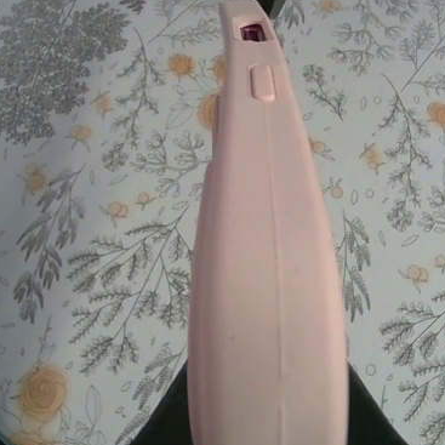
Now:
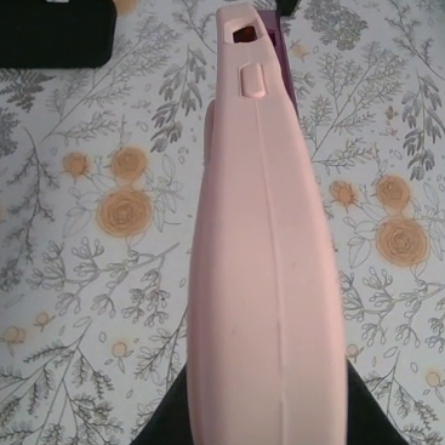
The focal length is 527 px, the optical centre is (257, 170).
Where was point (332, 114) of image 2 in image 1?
[435, 39]
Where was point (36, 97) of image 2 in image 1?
[147, 1]
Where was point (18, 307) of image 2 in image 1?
[123, 186]
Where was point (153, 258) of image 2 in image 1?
hidden
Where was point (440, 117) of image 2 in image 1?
out of view
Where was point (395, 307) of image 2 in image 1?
out of view
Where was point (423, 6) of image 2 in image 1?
out of view
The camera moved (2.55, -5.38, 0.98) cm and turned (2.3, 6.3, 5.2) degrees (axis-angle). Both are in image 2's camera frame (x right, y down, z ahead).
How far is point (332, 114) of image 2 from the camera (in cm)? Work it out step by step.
Match in image 1: (435, 39)
Lens distortion: small
Corrected for the turn = (435, 39) rotated by (-2.3, -6.3, -5.2) degrees = (360, 52)
Shift in y = 52 − 114 = -62 px
Pixels from centre = 52 − 170 = -118 px
Depth = (focal length × move down − pixels from centre × move ahead) ÷ shift = (527 × (-5.38) − (-118) × 0.98) ÷ (-62) = (-2835.26 − (-115.64)) ÷ (-62) = -2719.62 ÷ (-62) = 43.9 cm
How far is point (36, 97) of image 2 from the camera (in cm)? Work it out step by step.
Match in image 1: (147, 1)
Lens distortion: small
Corrected for the turn = (147, 1) rotated by (-2.3, -6.3, -5.2) degrees = (72, 33)
Shift in y = 33 − 97 = -64 px
Pixels from centre = 33 − 170 = -137 px
Depth = (focal length × move down − pixels from centre × move ahead) ÷ shift = (527 × (-5.38) − (-137) × 0.98) ÷ (-64) = (-2835.26 − (-134.26)) ÷ (-64) = -2701 ÷ (-64) = 42.2 cm
